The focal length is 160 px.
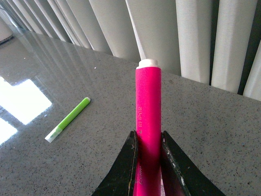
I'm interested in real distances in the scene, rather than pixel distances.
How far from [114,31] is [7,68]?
0.62m

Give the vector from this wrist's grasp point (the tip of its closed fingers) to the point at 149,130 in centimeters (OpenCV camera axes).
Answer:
(0.3, -0.6, -1.0)

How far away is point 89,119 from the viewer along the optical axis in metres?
0.36

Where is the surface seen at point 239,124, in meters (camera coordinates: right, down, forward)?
(0.177, 0.040, 0.262)

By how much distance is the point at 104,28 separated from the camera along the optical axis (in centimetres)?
45.5

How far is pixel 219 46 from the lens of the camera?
0.26 metres

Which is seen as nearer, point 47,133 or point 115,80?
point 47,133

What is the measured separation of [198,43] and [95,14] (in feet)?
0.96

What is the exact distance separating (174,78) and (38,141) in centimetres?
34.4

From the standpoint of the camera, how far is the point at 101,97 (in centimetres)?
40.4

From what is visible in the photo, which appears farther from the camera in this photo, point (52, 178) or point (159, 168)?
point (52, 178)

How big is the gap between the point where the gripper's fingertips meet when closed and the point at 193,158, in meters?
0.18

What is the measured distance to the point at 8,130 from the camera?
42.3 centimetres

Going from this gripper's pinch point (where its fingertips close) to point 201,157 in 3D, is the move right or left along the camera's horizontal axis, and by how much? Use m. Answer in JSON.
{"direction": "right", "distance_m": 0.099}

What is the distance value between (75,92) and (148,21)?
26.5cm

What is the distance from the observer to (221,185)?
0.693ft

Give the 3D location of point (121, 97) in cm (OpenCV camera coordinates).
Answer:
(-2.2, -0.7, 38.3)

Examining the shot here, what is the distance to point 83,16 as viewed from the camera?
49.9cm

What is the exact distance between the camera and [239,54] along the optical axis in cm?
25.4

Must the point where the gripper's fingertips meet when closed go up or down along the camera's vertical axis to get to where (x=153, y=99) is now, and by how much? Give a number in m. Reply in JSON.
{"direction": "up", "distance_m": 0.023}

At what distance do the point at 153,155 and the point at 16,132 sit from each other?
44.0 centimetres

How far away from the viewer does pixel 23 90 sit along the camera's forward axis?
0.56 metres

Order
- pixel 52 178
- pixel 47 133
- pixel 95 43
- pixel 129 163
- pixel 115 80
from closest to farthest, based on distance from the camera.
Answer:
pixel 129 163
pixel 52 178
pixel 47 133
pixel 115 80
pixel 95 43

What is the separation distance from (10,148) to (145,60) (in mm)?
423

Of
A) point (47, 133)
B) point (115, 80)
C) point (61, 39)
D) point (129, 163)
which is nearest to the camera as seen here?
point (129, 163)

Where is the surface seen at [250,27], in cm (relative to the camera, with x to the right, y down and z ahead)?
(16.8, -10.1, 22.4)
